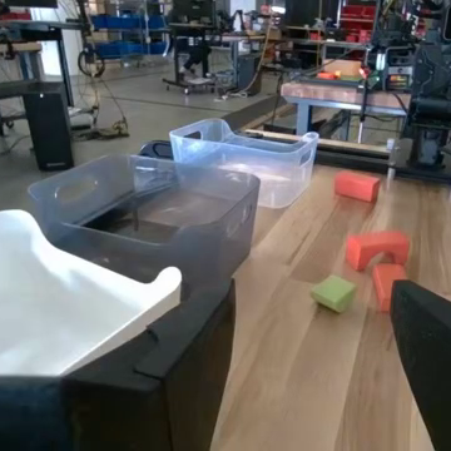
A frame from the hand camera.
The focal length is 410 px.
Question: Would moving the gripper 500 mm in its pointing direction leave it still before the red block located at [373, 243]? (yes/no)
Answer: no

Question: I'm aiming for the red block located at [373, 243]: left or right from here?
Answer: right

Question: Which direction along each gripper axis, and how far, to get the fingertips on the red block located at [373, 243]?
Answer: right by 84 mm, then down by 106 mm, then forward by 303 mm

